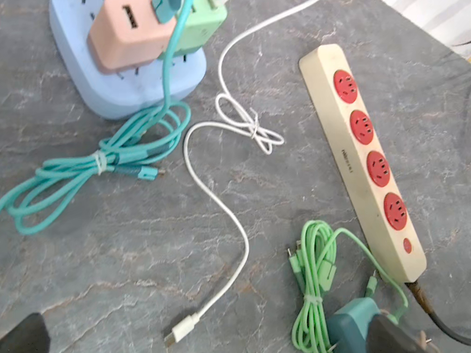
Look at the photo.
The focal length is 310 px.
Query: If this photo were flipped top-to-bottom, which side of the beige power strip would the pink charger be on: right or left?
A. right B. left
Result: B
Query: If the beige power strip had been mistakenly moved to exactly where the blue power hub is, which way would it need to go back in the image, right or left?
A. right B. left
Result: A
Query: Someone ordered these by distance from the lens, farthest first: the blue power hub, then the beige power strip. Is that wrong or correct?
A. correct B. wrong
Result: B
Query: With one ping from a sonar on the camera, would it pick up the echo off the beige power strip before the one off the pink charger?
A. no B. yes
Result: A
Query: Moving your eyes downward from the top of the picture, which do you hit first: the beige power strip or the blue power hub?
A. the beige power strip B. the blue power hub
Result: B
